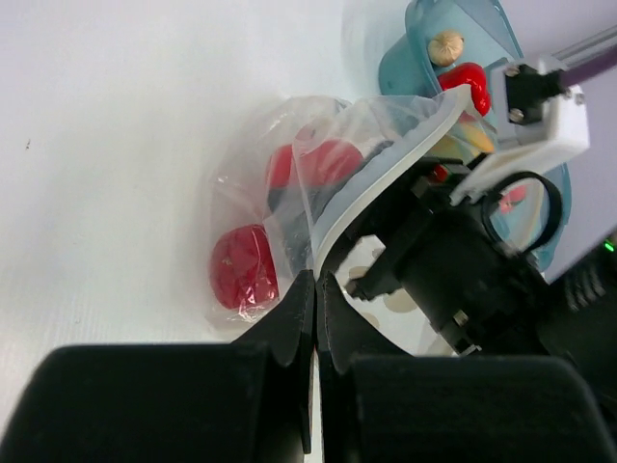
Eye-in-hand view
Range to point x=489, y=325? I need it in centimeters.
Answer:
The depth is 17.7 centimeters.
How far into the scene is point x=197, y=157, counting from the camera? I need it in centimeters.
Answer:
Roughly 30.3 centimeters.
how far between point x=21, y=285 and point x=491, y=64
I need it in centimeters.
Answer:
About 60.5 centimeters, straight-line.
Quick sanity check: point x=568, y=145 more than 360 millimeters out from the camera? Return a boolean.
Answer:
false
